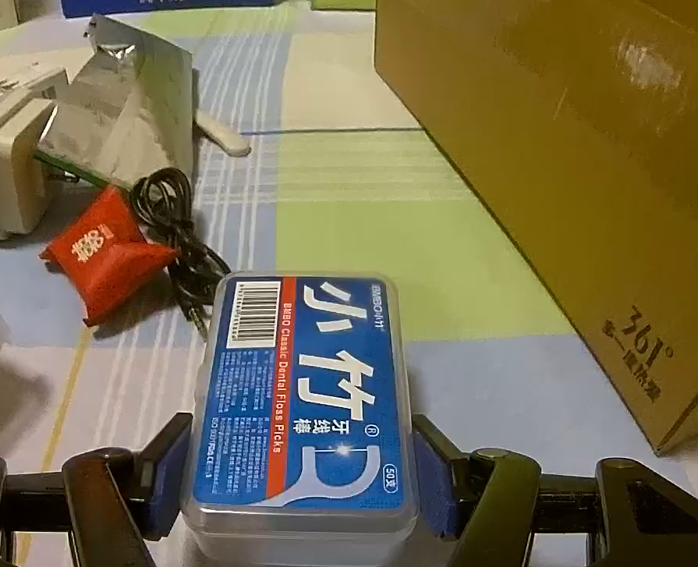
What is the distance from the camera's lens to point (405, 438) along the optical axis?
122 mm

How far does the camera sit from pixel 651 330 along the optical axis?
0.582 ft

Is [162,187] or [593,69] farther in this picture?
[162,187]

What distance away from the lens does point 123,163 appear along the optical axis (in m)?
0.259

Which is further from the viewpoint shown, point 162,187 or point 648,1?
point 648,1

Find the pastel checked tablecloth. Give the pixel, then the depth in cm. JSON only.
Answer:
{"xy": [348, 122], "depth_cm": 34.8}

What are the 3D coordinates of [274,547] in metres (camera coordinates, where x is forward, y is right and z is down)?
(0.114, -0.015, 0.056)

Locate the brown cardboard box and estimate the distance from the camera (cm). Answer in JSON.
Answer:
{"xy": [636, 60], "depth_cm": 15.7}

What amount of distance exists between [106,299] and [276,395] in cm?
11.2

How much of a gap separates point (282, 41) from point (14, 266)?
0.303m

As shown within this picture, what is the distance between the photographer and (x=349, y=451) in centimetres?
11.8

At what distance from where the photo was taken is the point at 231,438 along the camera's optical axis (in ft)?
0.389

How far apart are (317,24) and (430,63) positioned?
0.215 metres

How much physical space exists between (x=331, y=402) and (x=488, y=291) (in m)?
0.134

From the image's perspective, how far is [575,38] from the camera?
183 millimetres

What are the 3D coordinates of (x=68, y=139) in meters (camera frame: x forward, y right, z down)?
(0.245, -0.130, -0.068)

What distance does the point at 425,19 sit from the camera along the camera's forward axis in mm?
303

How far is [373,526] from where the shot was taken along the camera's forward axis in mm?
110
